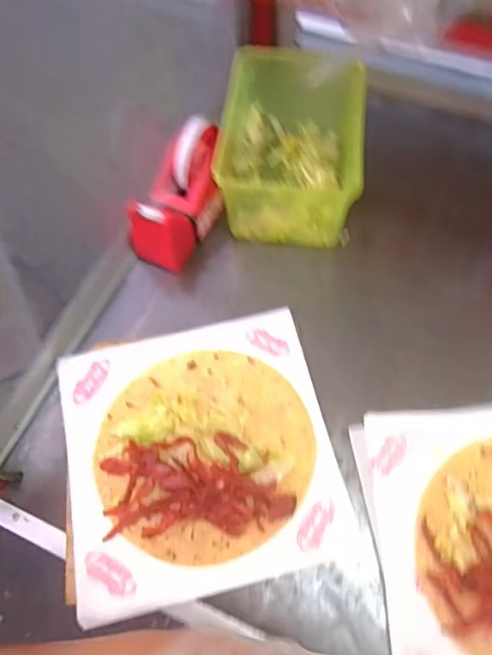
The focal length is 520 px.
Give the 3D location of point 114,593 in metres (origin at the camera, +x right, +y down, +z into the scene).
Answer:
(-0.114, 0.230, 0.444)

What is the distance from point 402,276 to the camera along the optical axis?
0.594 m

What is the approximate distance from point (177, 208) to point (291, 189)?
0.147 metres

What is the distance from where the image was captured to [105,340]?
566 mm

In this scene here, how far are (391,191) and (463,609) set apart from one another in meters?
0.463

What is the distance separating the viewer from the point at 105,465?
0.497 m

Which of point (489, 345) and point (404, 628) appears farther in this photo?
point (489, 345)

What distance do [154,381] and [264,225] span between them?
22.4cm

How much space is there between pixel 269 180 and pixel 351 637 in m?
0.510

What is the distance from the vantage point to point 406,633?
42.5 cm

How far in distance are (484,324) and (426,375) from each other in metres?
0.091

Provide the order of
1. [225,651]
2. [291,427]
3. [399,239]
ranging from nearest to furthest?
[225,651], [291,427], [399,239]

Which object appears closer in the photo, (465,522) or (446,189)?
(465,522)

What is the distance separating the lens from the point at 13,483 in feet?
1.632

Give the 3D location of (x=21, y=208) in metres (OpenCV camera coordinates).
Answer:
(-0.897, -0.474, 2.102)

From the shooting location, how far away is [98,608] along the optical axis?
1.429 feet

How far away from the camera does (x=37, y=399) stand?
0.538 meters

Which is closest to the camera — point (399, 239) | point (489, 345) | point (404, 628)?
point (404, 628)

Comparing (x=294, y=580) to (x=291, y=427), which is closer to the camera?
(x=294, y=580)

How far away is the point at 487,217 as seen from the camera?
0.613 meters

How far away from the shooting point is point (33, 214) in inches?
84.48

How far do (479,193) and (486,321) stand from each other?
0.172 m

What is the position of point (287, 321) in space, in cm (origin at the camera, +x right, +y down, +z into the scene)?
(4.5, -0.6, 56.1)
